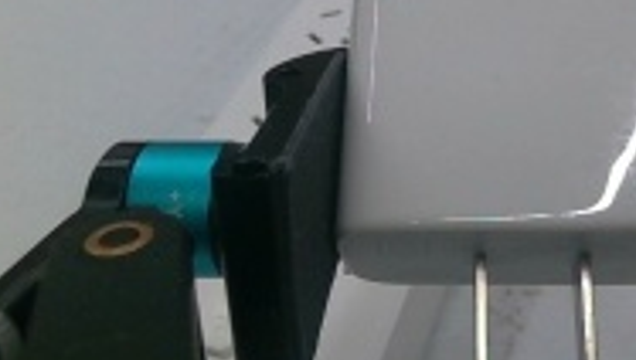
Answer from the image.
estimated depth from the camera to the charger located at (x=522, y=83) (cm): 8.1
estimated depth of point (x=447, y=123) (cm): 8.1
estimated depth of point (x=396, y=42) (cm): 8.7
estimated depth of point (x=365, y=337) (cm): 19.0
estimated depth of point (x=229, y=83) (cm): 31.1
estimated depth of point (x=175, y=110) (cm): 30.9
